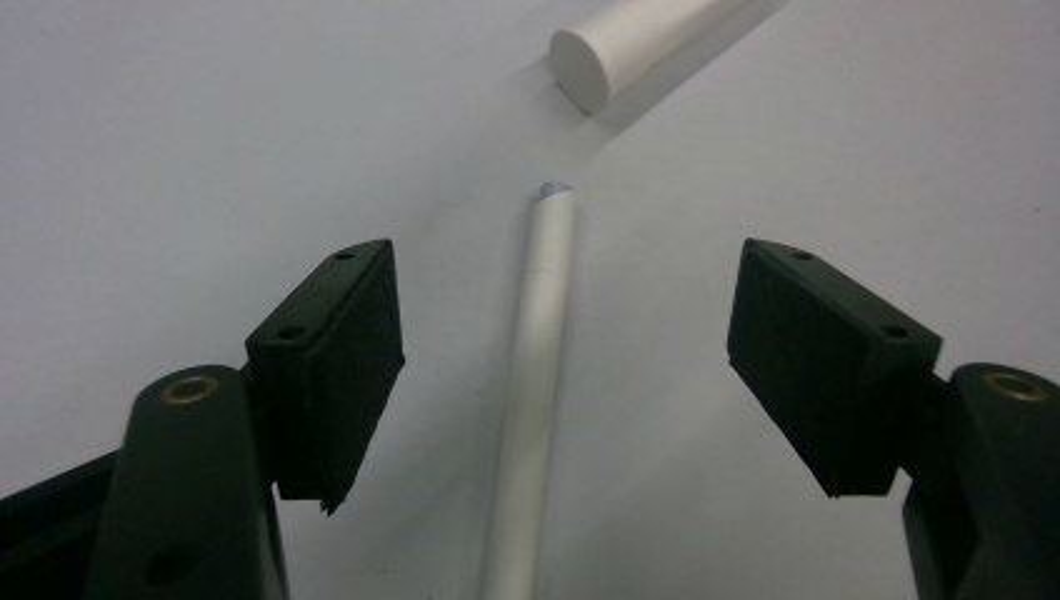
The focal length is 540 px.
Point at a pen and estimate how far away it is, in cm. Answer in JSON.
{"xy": [533, 413], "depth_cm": 14.8}
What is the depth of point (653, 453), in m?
0.156
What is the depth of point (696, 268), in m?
0.170
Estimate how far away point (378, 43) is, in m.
0.180
